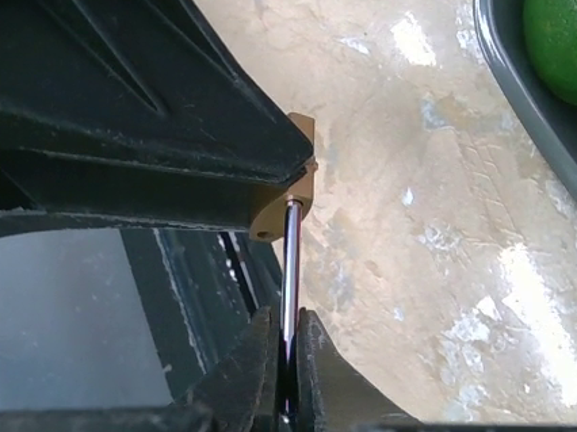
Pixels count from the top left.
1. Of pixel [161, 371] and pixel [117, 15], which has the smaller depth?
Pixel [117, 15].
